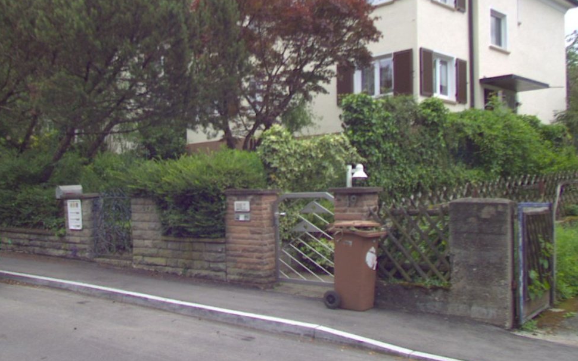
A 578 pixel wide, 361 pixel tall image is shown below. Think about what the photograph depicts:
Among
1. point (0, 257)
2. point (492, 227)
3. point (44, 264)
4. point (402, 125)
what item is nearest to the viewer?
point (492, 227)

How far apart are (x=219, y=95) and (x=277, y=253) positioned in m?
4.27

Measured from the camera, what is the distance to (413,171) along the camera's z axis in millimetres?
11503

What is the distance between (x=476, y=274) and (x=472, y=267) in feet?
0.27

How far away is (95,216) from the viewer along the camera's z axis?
32.1 feet

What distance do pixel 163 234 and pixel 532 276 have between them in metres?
4.88

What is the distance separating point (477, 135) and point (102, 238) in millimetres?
8416

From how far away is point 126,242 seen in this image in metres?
9.20

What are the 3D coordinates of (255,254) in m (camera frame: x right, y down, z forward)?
(-0.45, 0.95, 7.86)

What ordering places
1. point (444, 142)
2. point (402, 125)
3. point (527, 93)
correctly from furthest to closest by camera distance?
point (527, 93) > point (444, 142) > point (402, 125)

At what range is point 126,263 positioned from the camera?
9.22m

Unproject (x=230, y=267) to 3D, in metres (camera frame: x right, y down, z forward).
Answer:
(-0.80, 1.14, 8.02)

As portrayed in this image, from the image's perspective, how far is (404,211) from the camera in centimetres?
683

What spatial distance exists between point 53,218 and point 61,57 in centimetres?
311

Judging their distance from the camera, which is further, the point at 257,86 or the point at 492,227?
the point at 257,86

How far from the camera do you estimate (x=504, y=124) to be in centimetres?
1411

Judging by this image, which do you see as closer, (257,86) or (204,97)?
(204,97)

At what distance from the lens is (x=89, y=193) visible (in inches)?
423

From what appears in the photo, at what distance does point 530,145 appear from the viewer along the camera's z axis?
14.5m

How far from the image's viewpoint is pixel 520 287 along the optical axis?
625 cm

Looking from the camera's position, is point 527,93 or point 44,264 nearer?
point 44,264

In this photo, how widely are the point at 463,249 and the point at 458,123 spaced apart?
6918 mm

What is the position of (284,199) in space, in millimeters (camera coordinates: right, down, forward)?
(-78, 251, 7878)
